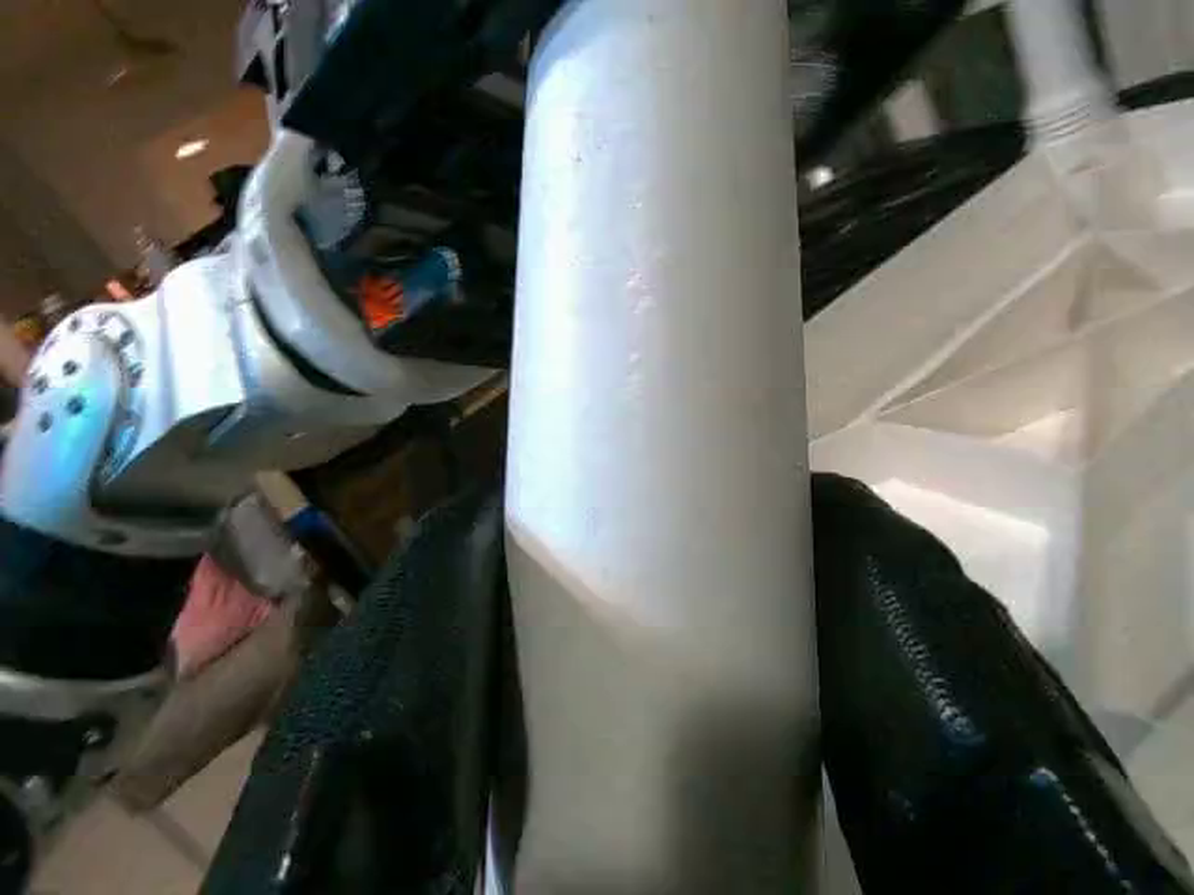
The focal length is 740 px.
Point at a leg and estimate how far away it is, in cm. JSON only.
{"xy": [661, 465], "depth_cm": 8.3}
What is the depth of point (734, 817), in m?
0.076
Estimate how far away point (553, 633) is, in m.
0.082
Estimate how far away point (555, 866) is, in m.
0.079
